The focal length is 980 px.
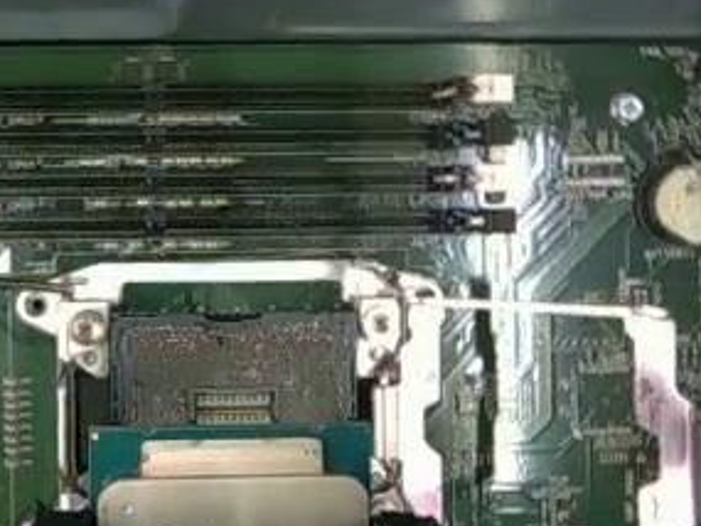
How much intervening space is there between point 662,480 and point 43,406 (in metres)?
0.135

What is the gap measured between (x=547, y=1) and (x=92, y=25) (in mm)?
99

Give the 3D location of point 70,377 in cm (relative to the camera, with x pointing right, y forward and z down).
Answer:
(-6.6, 22.7, 2.7)

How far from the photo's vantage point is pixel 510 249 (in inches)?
9.93

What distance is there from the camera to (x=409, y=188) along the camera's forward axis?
0.243 m

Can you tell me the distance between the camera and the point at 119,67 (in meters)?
0.228

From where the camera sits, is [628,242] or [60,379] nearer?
[60,379]

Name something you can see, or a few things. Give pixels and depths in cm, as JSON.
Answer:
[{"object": "open CPU socket", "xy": [234, 367], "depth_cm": 23.5}]

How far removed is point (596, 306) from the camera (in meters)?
0.257

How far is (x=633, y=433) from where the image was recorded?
0.262 meters

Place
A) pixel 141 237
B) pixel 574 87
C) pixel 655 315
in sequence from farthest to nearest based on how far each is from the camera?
pixel 574 87 > pixel 141 237 > pixel 655 315

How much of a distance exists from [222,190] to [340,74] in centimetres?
4.0

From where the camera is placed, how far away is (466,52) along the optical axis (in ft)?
0.805

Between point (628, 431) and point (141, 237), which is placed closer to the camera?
point (141, 237)

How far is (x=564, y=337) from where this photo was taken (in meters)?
0.256

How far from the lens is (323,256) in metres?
0.240

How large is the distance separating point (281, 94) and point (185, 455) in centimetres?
10.7

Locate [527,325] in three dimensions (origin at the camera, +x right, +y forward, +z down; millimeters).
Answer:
(42, 254, 15)
